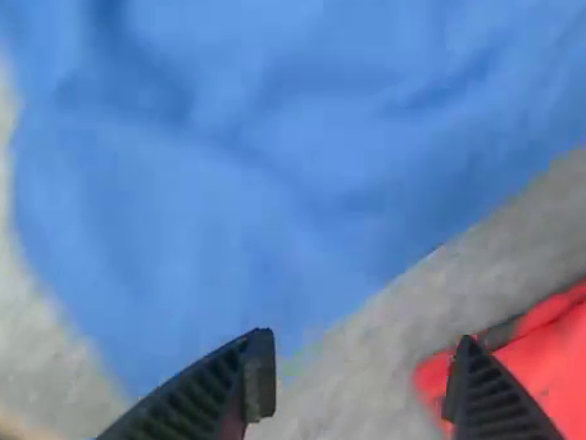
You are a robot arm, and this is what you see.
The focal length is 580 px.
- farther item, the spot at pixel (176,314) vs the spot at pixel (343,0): The spot at pixel (176,314).
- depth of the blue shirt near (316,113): 19 centimeters.
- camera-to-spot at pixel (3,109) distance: 19 centimeters.
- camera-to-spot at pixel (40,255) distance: 21 centimeters.
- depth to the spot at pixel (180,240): 21 centimeters.
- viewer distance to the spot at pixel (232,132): 19 centimeters.
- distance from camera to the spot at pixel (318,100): 19 centimeters.
